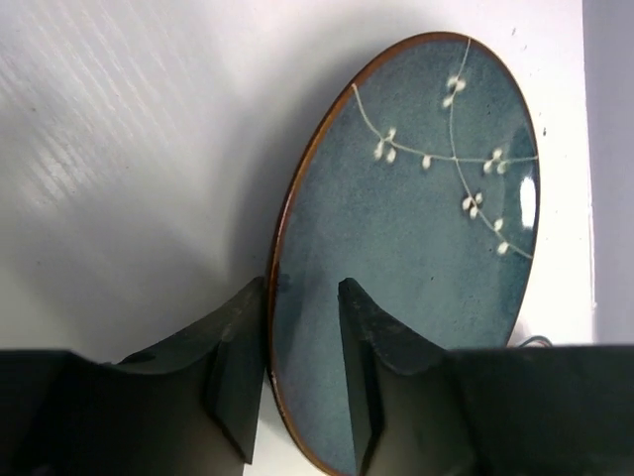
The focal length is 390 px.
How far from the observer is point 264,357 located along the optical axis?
0.142m

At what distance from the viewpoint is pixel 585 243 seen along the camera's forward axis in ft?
1.385

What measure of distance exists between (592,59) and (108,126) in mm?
423

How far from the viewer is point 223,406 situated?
86 mm

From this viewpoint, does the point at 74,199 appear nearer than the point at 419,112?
Yes

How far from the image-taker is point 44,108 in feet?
0.308

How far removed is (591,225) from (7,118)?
1.667 ft

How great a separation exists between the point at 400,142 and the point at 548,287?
27.6cm

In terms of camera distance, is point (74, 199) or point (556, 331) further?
point (556, 331)

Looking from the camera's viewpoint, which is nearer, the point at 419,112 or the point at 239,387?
the point at 239,387

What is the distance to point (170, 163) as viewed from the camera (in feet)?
0.380

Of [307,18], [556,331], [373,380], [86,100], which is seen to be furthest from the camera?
[556,331]

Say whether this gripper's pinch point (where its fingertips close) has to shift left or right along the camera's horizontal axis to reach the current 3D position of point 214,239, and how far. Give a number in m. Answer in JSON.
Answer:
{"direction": "left", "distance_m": 0.029}

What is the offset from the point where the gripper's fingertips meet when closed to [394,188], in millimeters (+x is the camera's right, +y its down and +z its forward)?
(39, -40, 22)

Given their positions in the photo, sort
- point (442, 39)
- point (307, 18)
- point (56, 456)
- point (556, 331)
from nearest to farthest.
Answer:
point (56, 456)
point (307, 18)
point (442, 39)
point (556, 331)

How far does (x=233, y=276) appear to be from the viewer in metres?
0.136

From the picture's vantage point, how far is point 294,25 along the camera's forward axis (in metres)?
0.136

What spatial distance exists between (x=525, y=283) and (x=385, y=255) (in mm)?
134

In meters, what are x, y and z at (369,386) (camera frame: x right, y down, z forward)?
(0.010, 0.029, 0.079)

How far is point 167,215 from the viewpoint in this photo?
0.118 metres

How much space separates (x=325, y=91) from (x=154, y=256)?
0.088 meters

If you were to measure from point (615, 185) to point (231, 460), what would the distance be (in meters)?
0.490

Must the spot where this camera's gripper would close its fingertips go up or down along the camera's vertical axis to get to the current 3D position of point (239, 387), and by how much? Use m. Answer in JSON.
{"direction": "down", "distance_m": 0.022}

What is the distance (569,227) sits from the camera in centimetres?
37.4

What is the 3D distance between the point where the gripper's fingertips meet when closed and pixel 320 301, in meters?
0.012

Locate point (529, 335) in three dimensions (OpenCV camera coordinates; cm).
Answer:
(19.0, 8.3, 34.9)

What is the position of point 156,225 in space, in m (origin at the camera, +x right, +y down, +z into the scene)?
(-0.049, -0.005, 0.116)
